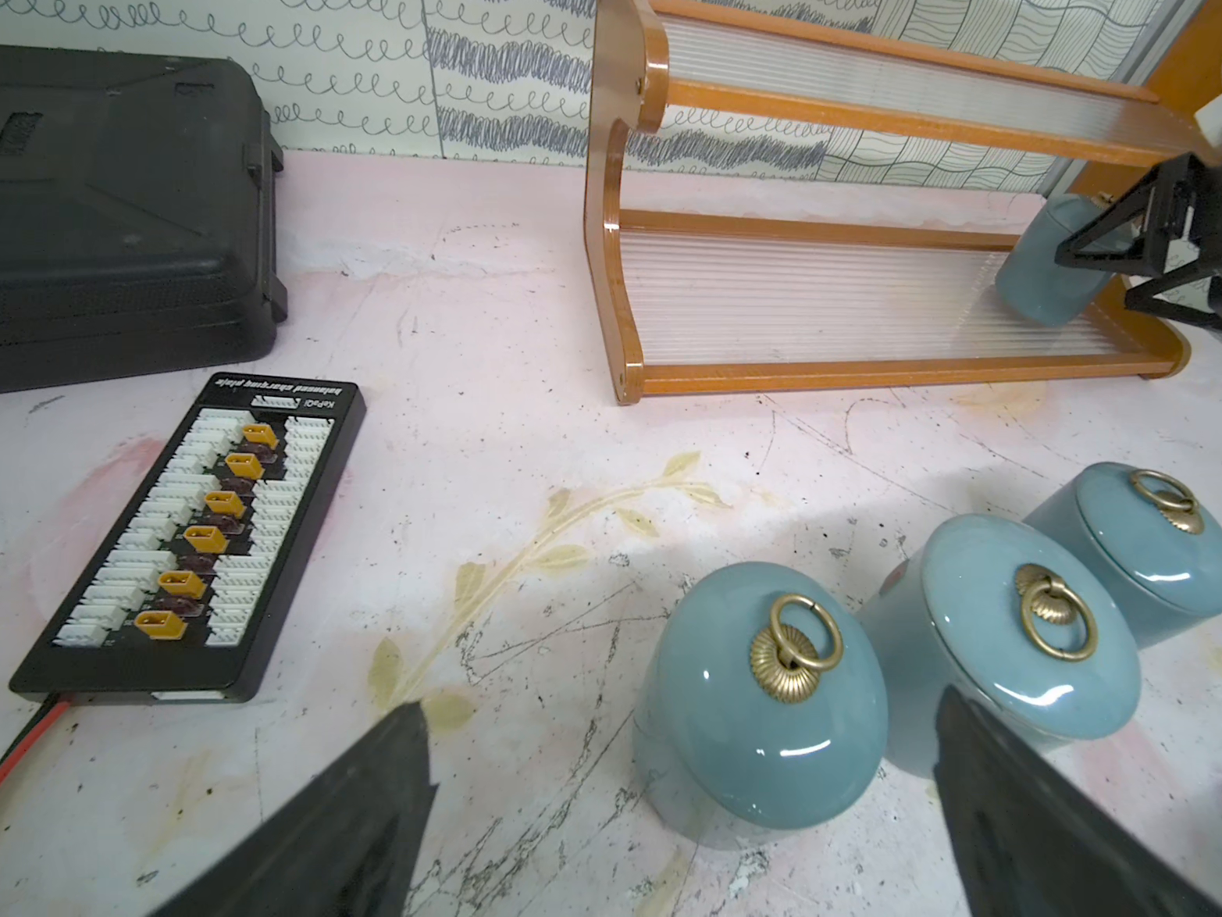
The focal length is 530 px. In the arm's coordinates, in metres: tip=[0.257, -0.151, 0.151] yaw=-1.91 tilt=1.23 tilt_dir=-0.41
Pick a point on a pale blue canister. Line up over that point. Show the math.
Pale blue canister: pixel (990, 615)
Spot straight below the gripper: (615, 853)
Offset right in the picture ~ 0.115 m
Offset up in the picture ~ 0.052 m
Picture right, in the arm's axes = (cos(yaw), sin(yaw)) = (cos(-1.91), sin(-1.91)) = (-0.333, -0.943)
Picture up, in the arm's axes = (-sin(yaw), cos(yaw)) = (0.943, -0.333)
Move = offset right * picture right + offset up * picture up = 0.115 * (-0.333, -0.943) + 0.052 * (0.943, -0.333) = (0.011, -0.126) m
Target = tip + move = (0.257, -0.151) + (0.011, -0.126) = (0.268, -0.277) m
Distance to move = sqrt(0.011**2 + (-0.126)**2) = 0.126 m
Lined up already (within 0.02 m)? 0.126 >= 0.02, so no
